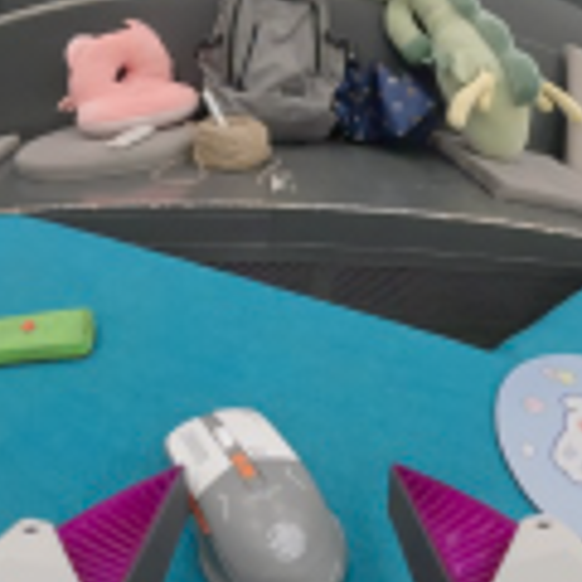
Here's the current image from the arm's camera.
**Question:** So which is further, the teal desk mat at pixel (41,453) or the mouse at pixel (259,526)?
A. the teal desk mat
B. the mouse
**Answer:** A

**Question:** So how far away from us is pixel (75,94) in this picture?
A. 83cm
B. 58cm
**Answer:** A

**Question:** Give me the depth of the green block at pixel (31,341).
A. 28cm
B. 13cm
C. 6cm
D. 3cm
**Answer:** A

**Question:** Distance of pixel (225,172) from the lens?
A. 113cm
B. 73cm
**Answer:** B

**Question:** Compare the depth of pixel (16,60) and pixel (94,177); which is closer to the camera?
A. pixel (16,60)
B. pixel (94,177)
**Answer:** B

**Question:** How far from the camera would you say pixel (65,143) is?
A. 80cm
B. 38cm
C. 18cm
**Answer:** A

**Question:** How far back from the lens is pixel (477,269)?
A. 67cm
B. 48cm
C. 95cm
**Answer:** A

**Question:** What's the depth of pixel (419,487) in this frame?
A. 8cm
B. 22cm
C. 13cm
**Answer:** C

